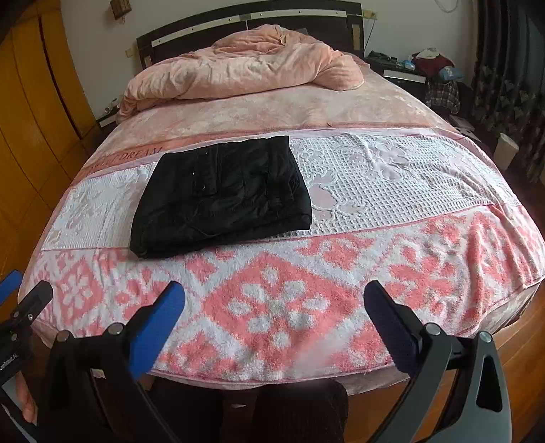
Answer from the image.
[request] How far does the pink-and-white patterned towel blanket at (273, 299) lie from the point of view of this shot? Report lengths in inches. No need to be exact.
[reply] About 12 inches from the camera.
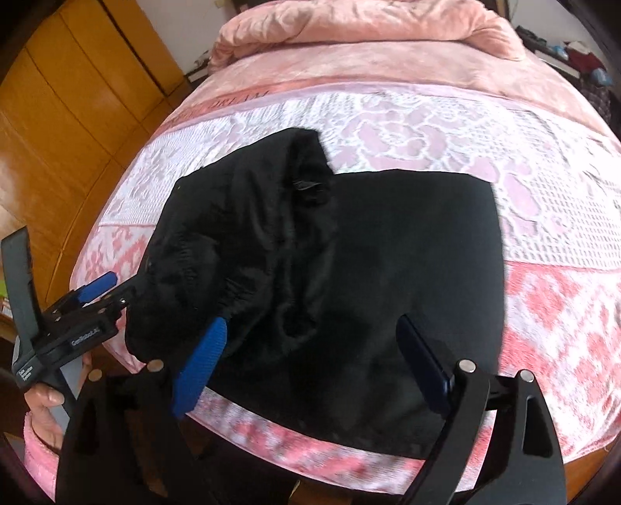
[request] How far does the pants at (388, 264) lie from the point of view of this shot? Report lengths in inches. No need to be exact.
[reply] About 6 inches from the camera.
